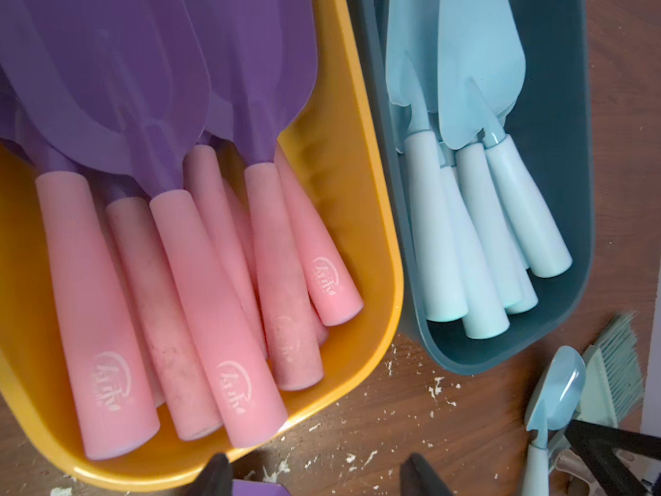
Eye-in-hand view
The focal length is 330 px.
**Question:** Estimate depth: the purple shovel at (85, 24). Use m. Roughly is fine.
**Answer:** 0.13 m.

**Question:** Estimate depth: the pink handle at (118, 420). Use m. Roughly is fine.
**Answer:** 0.13 m.

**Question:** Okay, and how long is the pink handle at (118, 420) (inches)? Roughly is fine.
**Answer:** Looks like 4 in.

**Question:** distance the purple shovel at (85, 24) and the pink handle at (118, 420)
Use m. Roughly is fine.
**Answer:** I'd say 0.14 m.

